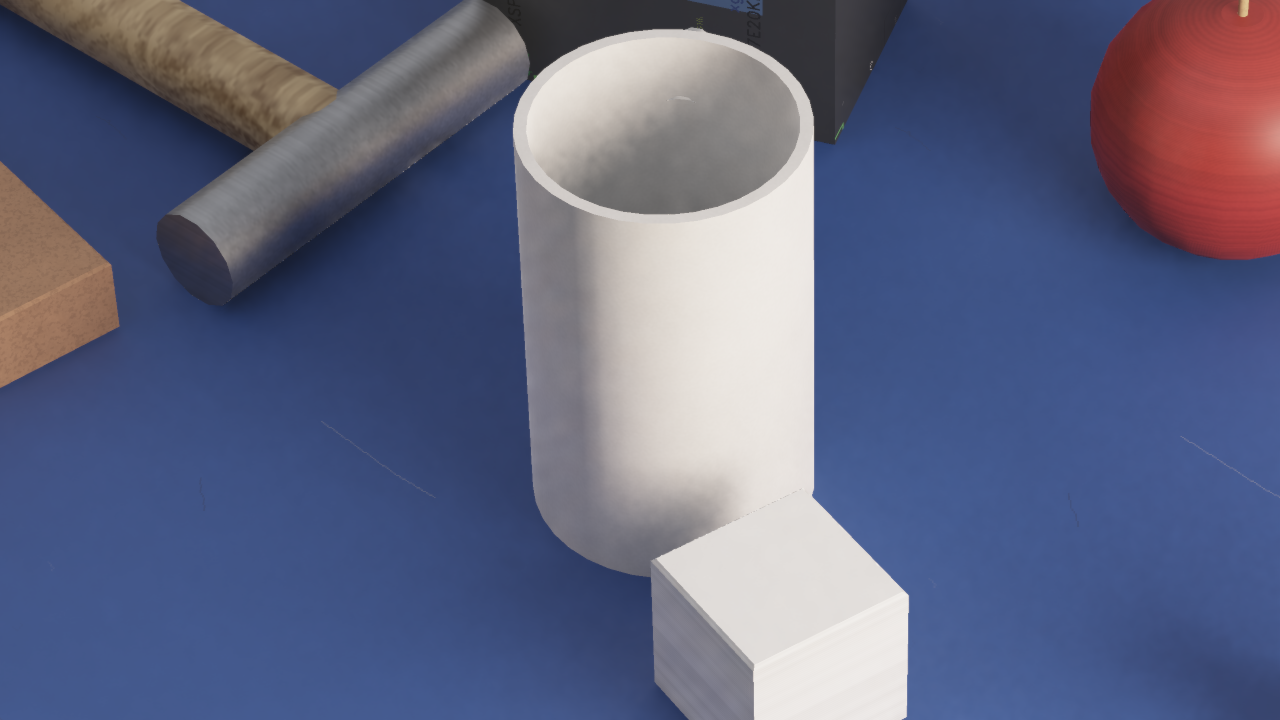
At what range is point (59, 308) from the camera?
1.213 metres

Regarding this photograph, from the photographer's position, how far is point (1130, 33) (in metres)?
1.217

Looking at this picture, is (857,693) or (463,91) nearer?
(857,693)

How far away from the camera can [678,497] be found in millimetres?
1144

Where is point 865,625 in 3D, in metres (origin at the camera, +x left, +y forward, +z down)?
(-0.050, 1.097, 0.059)

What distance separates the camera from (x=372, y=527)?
117.7 centimetres

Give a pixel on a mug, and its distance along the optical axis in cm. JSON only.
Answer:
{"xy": [665, 302], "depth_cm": 110.2}

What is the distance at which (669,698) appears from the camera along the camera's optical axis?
1134mm

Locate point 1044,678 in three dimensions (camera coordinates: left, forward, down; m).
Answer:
(-0.093, 1.135, 0.073)

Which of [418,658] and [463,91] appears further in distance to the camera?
[463,91]

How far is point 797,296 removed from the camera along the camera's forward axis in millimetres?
1125

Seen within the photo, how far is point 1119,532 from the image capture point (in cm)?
116.9

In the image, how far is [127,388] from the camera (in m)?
1.215

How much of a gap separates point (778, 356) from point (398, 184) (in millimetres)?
174

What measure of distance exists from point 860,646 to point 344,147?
0.222 metres

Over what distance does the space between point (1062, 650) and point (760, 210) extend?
0.132 m

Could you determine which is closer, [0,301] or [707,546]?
[707,546]

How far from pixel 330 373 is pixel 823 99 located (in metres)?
0.150
